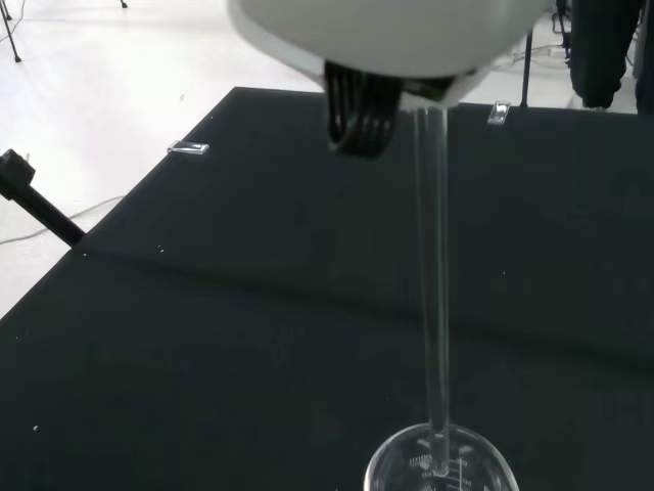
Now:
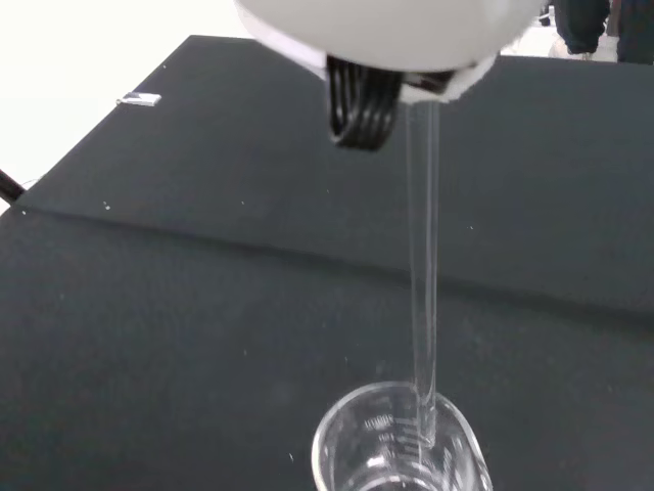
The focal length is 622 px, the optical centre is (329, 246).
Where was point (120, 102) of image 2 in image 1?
[170, 151]
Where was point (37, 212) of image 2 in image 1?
[96, 254]
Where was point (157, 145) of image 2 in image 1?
[206, 192]
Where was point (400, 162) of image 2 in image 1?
[434, 210]
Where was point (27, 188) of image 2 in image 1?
[86, 232]
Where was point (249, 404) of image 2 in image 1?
[296, 440]
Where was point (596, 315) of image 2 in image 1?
[625, 361]
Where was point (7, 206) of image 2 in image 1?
[68, 248]
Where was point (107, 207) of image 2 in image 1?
[162, 250]
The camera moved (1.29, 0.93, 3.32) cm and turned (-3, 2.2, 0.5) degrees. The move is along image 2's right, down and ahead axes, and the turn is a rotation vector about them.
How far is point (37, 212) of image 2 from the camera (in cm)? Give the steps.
In image 1: (96, 254)
Lens distortion: small
Without the rotation = (96, 254) rotated by (3, -2.2, -0.5) degrees = (68, 223)
Shift in x = 68 - 37 = 31 px
Pixels from centre = 68 - 329 = -261 px
Depth = (focal length * move right - pixels from centre * move ahead) / shift = (622 * 1.29 - (-261) * 3.32) / 31 = (802.38 - (-866.52)) / 31 = 1668.9 / 31 = 53.8 cm
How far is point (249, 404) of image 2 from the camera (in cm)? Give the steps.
In image 1: (296, 440)
Lens distortion: small
Without the rotation = (296, 440) rotated by (3, -2.2, -0.5) degrees = (274, 406)
Shift in x = 274 - 249 = 25 px
Pixels from centre = 274 - 329 = -55 px
Depth = (focal length * move right - pixels from centre * move ahead) / shift = (622 * 1.29 - (-55) * 3.32) / 25 = (802.38 - (-182.6)) / 25 = 984.98 / 25 = 39.4 cm
